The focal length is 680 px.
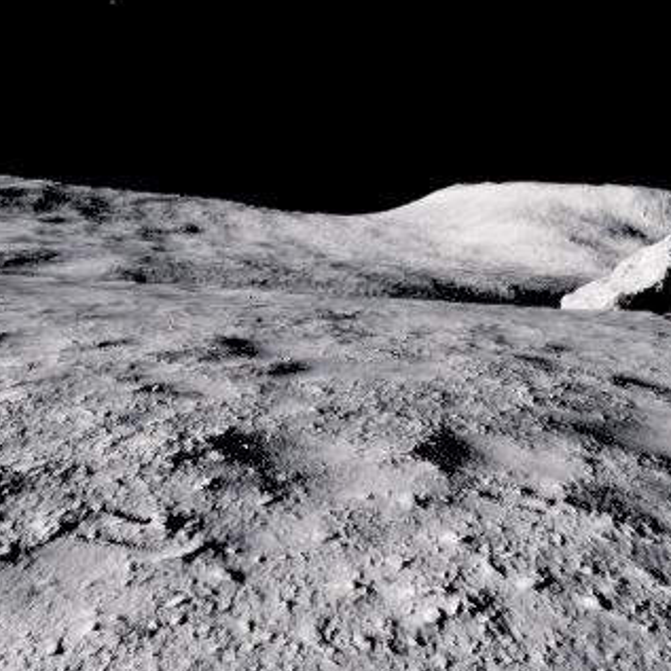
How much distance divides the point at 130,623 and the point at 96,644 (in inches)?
4.2

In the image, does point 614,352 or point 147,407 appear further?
point 614,352

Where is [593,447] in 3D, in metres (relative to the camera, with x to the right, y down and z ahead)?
(1.45, 0.61, 3.78)

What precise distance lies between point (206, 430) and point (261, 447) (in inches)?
15.5

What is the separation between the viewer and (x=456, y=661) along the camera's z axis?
1.81m

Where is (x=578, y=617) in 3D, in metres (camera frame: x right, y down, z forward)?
(0.71, 0.79, 2.00)

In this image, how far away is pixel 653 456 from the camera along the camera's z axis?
3681 millimetres

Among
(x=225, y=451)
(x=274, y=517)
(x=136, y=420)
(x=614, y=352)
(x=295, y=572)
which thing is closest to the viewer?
(x=295, y=572)

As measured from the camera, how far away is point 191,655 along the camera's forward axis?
1.84 metres

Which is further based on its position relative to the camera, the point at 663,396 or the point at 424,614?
the point at 663,396

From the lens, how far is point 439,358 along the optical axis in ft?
22.1

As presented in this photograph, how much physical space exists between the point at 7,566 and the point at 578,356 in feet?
21.2

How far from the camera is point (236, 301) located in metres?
13.9

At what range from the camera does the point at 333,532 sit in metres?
2.52

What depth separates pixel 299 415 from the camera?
13.4ft

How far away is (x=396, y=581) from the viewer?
2196 millimetres

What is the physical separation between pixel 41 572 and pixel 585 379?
4892mm

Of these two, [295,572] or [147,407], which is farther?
[147,407]

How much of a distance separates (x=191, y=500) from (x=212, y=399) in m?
1.63

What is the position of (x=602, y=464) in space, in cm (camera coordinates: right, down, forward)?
(138, 65, 347)

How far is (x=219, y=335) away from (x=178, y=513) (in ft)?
17.0

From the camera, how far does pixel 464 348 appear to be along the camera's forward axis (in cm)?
777

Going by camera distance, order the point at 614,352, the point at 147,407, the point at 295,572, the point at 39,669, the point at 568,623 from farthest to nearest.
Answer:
the point at 614,352 > the point at 147,407 > the point at 295,572 > the point at 568,623 > the point at 39,669
